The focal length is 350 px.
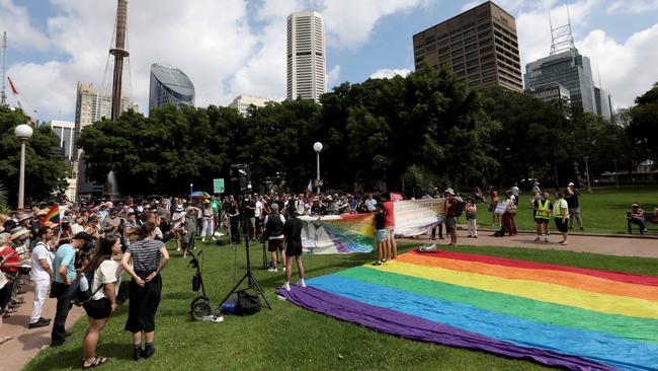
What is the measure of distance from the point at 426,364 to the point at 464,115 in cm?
2896

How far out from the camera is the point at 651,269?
8719 mm

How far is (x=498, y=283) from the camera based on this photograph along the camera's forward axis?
8039mm

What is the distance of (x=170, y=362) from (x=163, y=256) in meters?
1.46

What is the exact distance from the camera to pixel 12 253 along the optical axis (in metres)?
6.38

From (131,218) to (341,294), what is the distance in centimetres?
1083

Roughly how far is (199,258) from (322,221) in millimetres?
4942

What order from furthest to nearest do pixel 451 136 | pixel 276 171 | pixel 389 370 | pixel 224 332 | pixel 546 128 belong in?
pixel 546 128
pixel 276 171
pixel 451 136
pixel 224 332
pixel 389 370

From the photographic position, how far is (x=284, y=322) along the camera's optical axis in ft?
20.0

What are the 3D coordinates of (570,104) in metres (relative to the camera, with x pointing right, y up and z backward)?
(42.47, 14.16, -61.16)

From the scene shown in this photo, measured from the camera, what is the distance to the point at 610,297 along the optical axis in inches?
266

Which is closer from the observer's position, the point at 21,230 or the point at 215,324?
the point at 215,324

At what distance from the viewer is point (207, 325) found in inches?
240

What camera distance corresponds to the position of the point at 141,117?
4512 centimetres

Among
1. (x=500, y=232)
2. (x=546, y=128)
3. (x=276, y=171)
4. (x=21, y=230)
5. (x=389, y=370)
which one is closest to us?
(x=389, y=370)

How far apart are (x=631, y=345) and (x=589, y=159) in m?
81.7

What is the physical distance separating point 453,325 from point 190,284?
652 cm

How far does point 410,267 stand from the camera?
389 inches

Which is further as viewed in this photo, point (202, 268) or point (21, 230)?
point (202, 268)

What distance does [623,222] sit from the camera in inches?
673

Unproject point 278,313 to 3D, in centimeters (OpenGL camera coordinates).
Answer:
(-95, -242, -656)

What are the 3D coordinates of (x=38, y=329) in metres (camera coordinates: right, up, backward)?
(-5.45, -2.71, -6.54)
